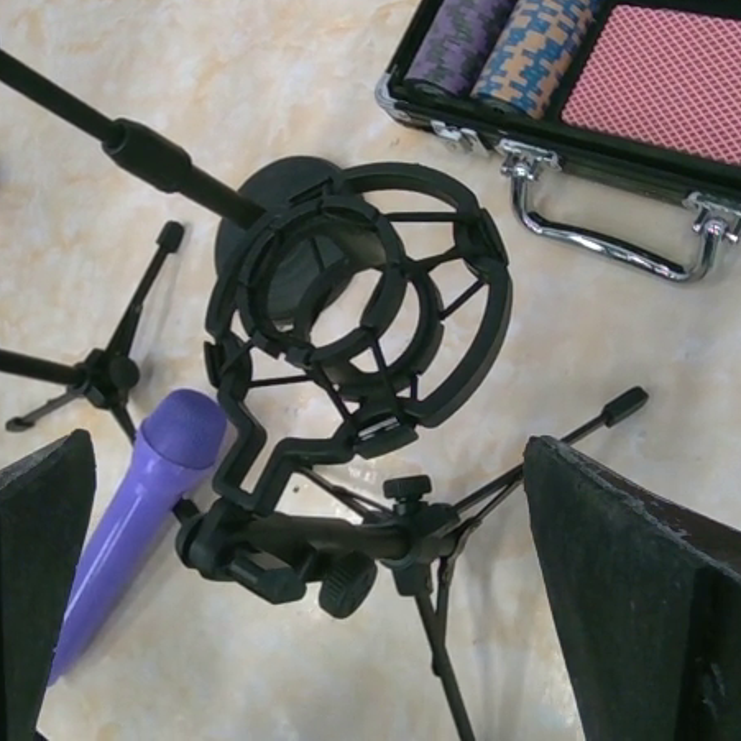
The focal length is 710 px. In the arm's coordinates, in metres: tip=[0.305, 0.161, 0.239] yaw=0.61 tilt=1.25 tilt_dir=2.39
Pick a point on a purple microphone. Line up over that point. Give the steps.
Purple microphone: at (179, 437)
Spot straight below the gripper: (569, 523)
Error right in the picture ≈ -0.195 m
Error up in the picture ≈ 0.052 m
Picture right, in the arm's axes = (cos(yaw), sin(yaw)) = (cos(0.61), sin(0.61)) = (0.820, 0.573)
Picture up, in the arm's axes = (-sin(yaw), cos(yaw)) = (-0.573, 0.820)
Move = error right × picture right + error up × picture up = -0.195 × (0.820, 0.573) + 0.052 × (-0.573, 0.820) = (-0.190, -0.069) m
New position = tip + move = (0.305, 0.161) + (-0.190, -0.069) = (0.115, 0.092) m
Distance to move = √((-0.190)² + (-0.069)²) = 0.202 m
Lined up before moving (within 0.02 m)? 0.202 ≥ 0.02, so no
